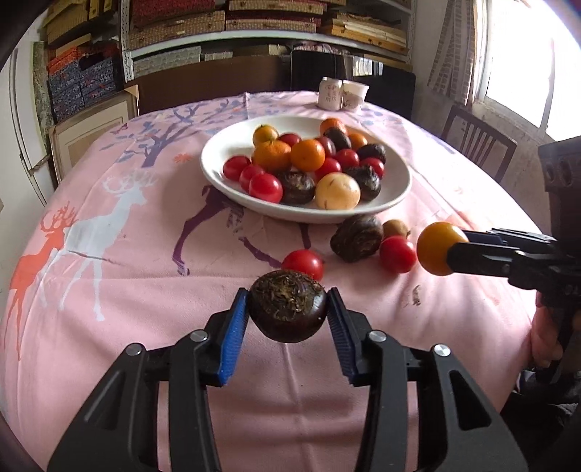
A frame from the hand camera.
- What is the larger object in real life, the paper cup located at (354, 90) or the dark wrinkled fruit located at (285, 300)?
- the paper cup
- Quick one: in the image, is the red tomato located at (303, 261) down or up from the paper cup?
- down
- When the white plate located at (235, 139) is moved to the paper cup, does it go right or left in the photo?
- right
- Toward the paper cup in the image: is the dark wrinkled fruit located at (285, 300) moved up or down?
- up
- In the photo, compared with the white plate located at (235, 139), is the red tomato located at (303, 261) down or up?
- down
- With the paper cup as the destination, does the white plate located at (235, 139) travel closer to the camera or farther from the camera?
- farther
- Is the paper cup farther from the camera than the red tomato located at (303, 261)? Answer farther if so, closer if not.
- farther
